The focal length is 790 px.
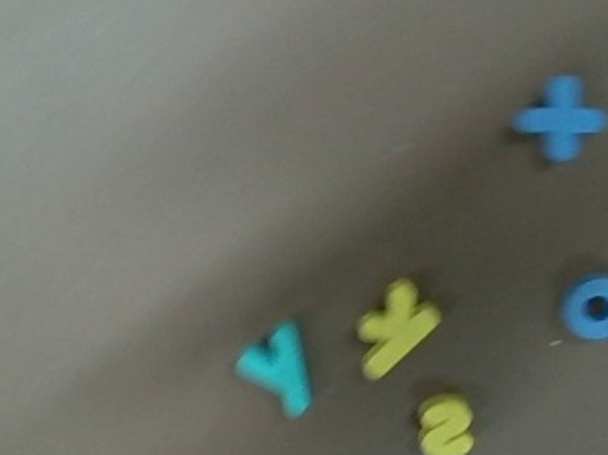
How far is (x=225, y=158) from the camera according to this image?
280 mm

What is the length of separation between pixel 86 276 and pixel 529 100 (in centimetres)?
17.1

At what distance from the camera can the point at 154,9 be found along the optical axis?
26.7 centimetres

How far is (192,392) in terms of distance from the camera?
0.300 meters

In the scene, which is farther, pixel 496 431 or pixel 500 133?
pixel 496 431

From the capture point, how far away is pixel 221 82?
0.274 meters

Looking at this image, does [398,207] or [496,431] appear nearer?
[398,207]

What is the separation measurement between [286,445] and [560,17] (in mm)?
189

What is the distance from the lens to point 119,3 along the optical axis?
26.6 cm

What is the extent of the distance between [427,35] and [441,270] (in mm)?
86

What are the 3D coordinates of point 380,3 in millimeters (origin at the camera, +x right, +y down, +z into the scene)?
(26, -77, 271)

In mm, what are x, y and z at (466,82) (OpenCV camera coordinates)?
(58, -51, 280)

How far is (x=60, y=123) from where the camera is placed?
274 mm

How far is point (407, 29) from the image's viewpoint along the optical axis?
0.900 feet

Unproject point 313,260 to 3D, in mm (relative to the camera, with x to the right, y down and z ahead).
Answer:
(4, 12, 291)

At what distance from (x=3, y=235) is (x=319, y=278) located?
11.3 cm

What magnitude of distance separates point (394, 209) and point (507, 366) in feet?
0.260

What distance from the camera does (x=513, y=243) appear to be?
0.295m

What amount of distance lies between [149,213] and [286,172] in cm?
5.1

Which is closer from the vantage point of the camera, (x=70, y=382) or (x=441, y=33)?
(x=441, y=33)

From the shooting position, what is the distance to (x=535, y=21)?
27.6 cm
